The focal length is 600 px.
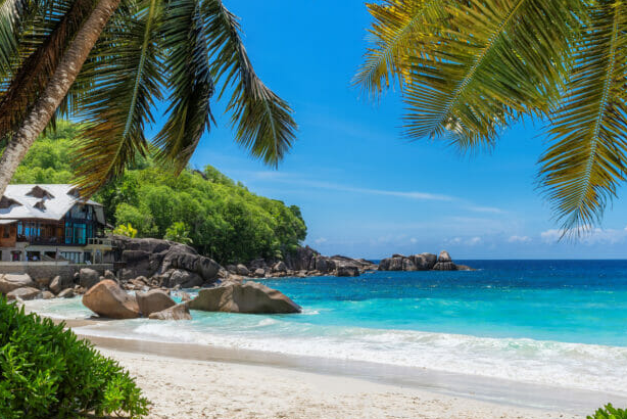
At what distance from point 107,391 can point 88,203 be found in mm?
51872

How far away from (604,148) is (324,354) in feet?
39.7

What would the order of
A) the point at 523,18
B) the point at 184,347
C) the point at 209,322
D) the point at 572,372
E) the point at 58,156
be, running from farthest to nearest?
the point at 58,156
the point at 209,322
the point at 184,347
the point at 572,372
the point at 523,18

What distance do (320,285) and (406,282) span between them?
48.0ft

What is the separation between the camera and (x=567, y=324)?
30047mm

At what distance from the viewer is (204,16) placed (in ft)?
28.5

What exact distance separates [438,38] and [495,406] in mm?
6759

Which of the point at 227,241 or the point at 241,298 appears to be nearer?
the point at 241,298

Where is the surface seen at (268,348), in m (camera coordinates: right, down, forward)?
(-1.32, 4.10, 17.83)

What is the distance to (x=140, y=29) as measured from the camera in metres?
8.39

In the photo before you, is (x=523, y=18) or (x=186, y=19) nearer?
(x=523, y=18)

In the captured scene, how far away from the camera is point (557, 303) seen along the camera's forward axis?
144ft

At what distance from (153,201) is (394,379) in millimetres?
65021

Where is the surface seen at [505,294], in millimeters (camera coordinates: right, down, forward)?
(17320, 7644, 53371)

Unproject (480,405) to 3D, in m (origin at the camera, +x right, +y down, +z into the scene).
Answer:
(2.84, 3.31, 10.14)

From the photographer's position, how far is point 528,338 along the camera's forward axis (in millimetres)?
21426

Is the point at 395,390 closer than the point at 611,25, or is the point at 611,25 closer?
the point at 611,25

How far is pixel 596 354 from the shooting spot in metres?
17.0

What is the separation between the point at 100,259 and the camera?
183ft

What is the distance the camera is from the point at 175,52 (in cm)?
857

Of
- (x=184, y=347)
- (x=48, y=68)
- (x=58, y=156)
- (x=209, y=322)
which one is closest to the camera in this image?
(x=48, y=68)

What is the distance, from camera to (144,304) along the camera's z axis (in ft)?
87.4

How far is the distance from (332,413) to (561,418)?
370cm
